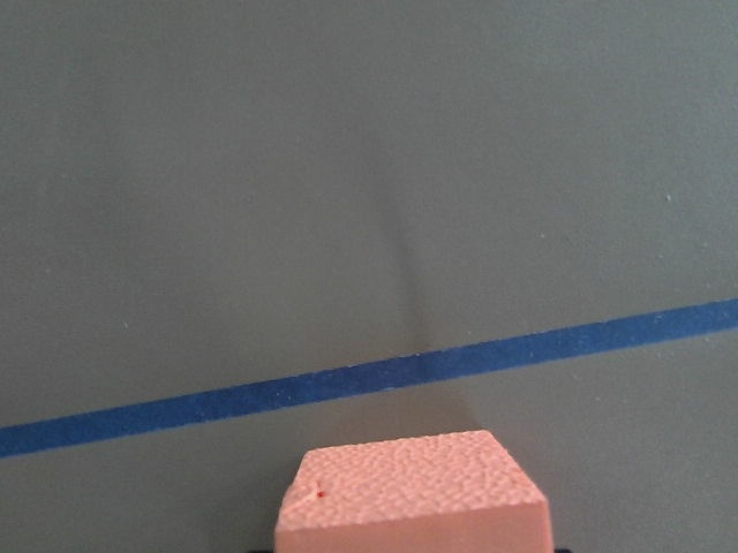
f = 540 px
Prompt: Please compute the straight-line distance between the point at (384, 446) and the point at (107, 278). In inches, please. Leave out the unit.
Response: 4.1

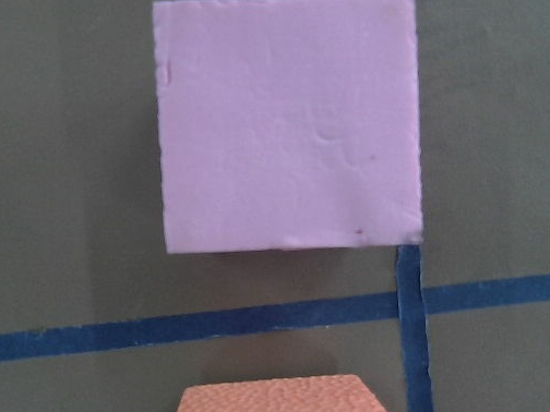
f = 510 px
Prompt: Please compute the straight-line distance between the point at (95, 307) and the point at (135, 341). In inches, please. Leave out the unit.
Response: 0.7

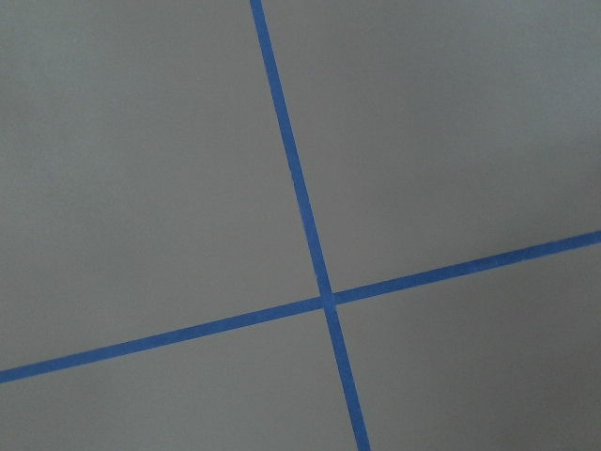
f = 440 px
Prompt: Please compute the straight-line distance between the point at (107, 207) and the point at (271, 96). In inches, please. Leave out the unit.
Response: 6.8

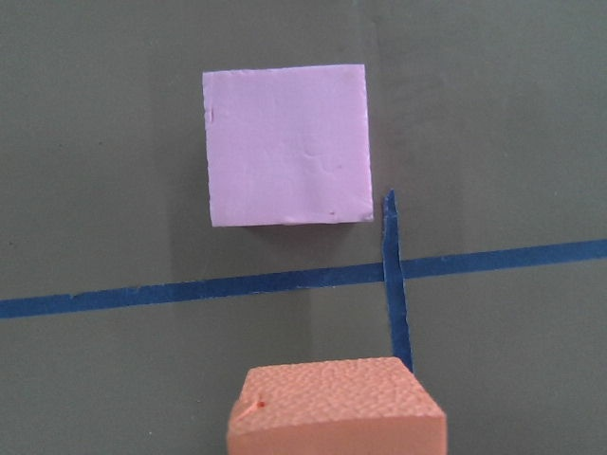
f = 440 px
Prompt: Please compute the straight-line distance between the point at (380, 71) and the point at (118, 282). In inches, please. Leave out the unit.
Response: 6.8

